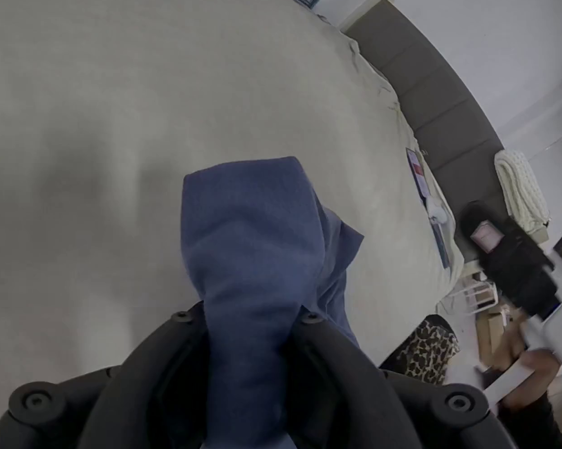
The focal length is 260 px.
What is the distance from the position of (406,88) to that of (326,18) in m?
0.569

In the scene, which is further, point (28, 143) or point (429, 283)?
point (429, 283)

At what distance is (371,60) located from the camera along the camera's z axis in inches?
35.03

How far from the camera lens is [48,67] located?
123 millimetres

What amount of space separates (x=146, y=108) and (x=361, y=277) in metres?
0.329

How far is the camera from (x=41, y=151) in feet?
0.384

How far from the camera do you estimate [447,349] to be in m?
0.424

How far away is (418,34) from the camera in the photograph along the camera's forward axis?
73.7cm

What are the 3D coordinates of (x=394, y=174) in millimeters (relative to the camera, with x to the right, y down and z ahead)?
(275, -114, 570)

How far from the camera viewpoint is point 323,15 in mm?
942

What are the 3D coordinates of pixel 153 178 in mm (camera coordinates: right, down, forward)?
(-98, -35, 178)

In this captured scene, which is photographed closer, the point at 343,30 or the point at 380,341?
the point at 380,341

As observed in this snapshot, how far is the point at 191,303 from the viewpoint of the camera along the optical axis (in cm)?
17.3

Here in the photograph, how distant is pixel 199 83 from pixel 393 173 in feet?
1.583

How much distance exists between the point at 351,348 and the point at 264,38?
0.499m

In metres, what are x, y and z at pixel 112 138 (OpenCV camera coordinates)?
(-0.129, -0.064, 0.160)

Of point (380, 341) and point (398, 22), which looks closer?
point (380, 341)

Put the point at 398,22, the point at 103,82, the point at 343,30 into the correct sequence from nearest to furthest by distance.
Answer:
1. the point at 103,82
2. the point at 398,22
3. the point at 343,30

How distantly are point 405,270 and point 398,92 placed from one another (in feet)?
2.382

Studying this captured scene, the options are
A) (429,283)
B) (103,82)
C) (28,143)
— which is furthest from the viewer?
(429,283)

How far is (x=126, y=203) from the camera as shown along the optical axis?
0.518 feet

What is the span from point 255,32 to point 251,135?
268 millimetres

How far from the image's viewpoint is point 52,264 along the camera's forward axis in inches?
4.42
